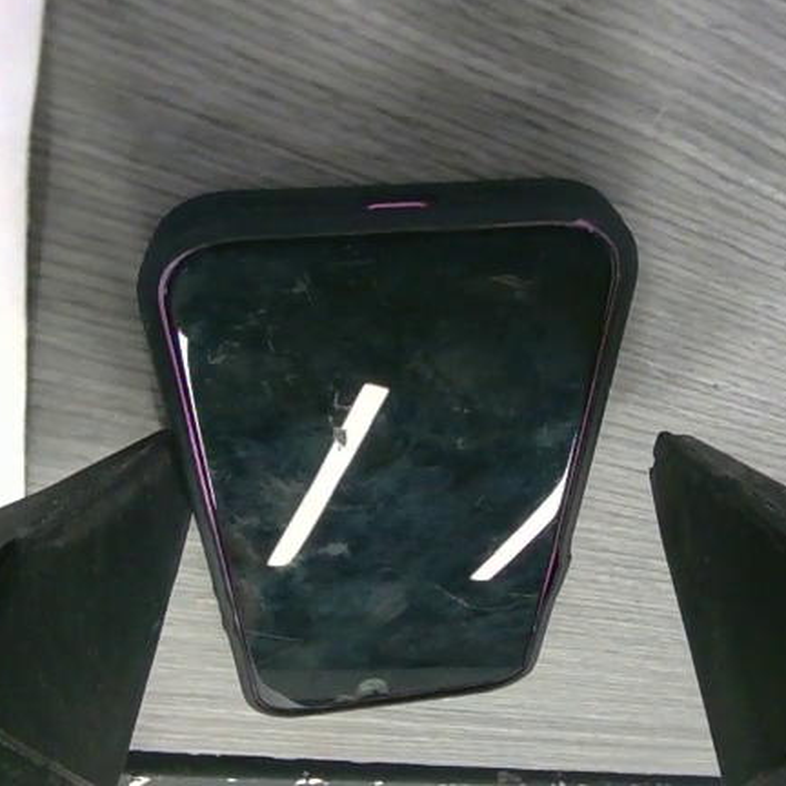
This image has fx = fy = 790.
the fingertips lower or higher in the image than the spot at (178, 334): Lower
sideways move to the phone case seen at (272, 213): Left: 0.8 inches
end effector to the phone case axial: 0.3 inches
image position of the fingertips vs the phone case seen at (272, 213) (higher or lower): Lower
